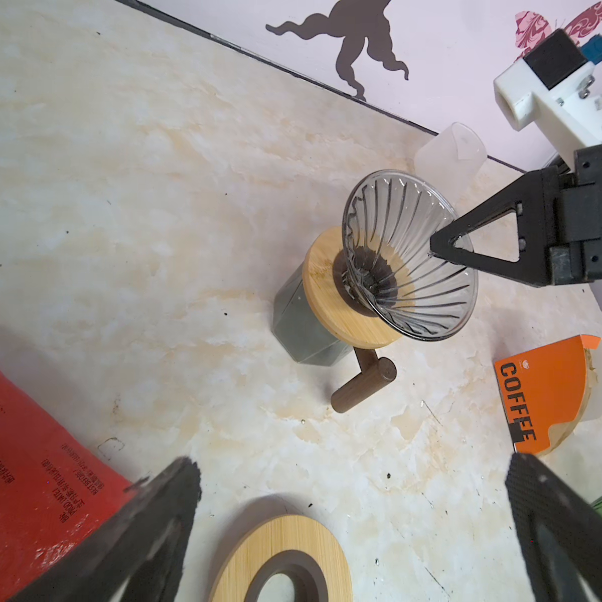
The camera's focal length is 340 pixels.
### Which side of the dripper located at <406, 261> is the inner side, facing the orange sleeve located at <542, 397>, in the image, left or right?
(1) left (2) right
2

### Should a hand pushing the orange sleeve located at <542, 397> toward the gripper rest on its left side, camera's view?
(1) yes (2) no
2

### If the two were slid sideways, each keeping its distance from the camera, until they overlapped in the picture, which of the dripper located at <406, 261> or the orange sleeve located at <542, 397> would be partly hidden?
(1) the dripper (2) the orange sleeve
2

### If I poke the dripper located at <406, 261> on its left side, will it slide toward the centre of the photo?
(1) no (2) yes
1

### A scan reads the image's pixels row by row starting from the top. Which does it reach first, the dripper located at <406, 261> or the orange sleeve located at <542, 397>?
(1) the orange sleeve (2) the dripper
2

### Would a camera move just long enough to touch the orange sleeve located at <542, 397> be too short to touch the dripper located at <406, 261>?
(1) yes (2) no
2

